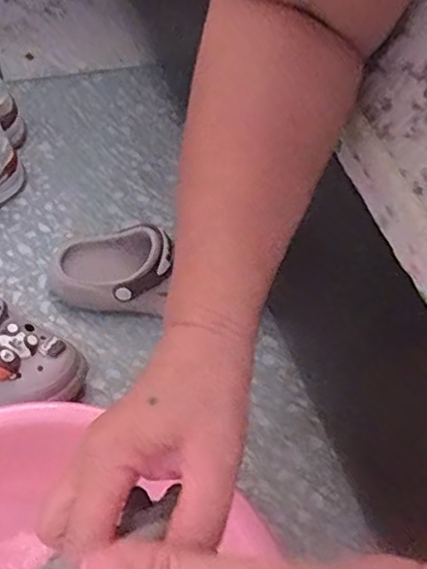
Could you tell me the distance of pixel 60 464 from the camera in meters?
0.459

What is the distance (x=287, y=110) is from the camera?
0.961 feet

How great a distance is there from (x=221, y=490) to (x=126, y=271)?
1.334 feet

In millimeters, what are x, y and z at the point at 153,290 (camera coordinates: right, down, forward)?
(-63, 8, 604)

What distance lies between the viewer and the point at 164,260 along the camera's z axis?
0.599 metres

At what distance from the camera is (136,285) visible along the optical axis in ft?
2.002

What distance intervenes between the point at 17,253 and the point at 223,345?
47.3cm

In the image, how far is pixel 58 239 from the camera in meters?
0.693

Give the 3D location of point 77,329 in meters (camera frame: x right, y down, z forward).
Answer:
(-0.146, 0.049, 0.620)

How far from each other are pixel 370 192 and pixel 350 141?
29 mm

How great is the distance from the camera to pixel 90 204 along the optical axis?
2.410ft

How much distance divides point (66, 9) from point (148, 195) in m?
0.448

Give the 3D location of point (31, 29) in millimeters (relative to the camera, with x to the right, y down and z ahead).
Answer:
(-291, -395, 956)

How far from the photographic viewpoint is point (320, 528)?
0.537 meters

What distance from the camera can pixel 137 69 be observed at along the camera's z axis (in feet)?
3.007

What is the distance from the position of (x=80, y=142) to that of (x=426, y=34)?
56.7 cm

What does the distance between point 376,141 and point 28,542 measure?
1.208 feet

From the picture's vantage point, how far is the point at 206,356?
0.846ft
